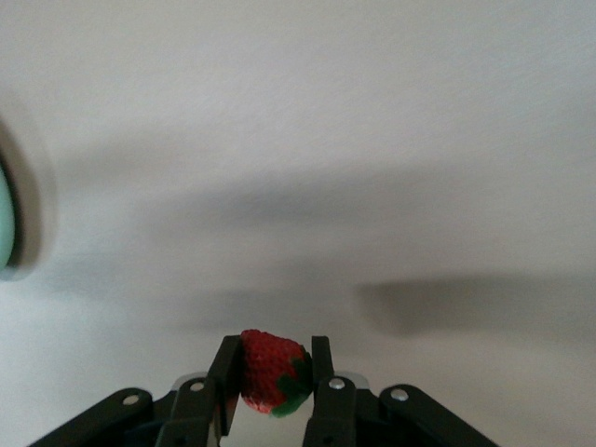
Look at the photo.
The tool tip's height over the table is 2.5 inches.
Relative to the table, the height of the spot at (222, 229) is 0.0 inches.
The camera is 7.4 inches above the table.
